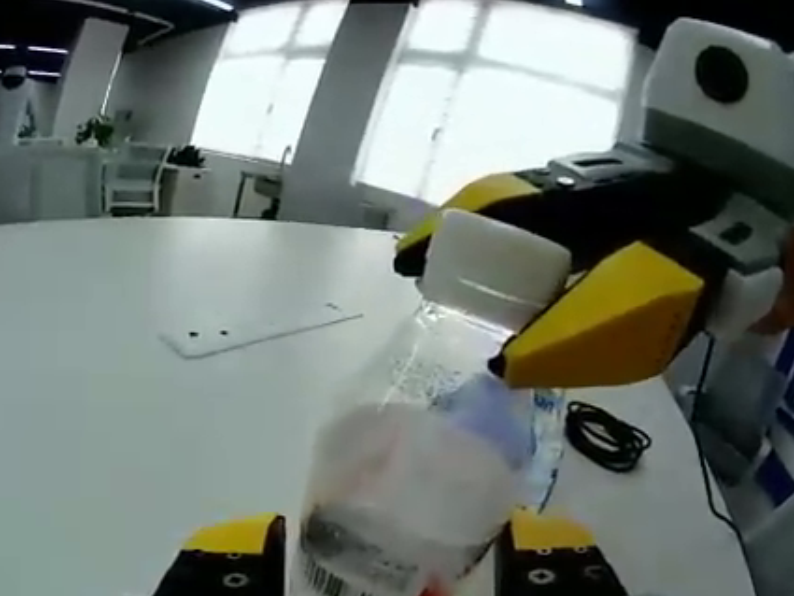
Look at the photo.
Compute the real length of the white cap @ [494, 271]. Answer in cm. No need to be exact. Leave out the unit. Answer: 3
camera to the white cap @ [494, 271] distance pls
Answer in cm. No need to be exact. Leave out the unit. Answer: 8
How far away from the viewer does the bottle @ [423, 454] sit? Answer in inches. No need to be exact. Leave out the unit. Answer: 3
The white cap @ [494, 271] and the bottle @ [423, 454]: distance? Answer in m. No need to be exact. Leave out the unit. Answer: 0.04
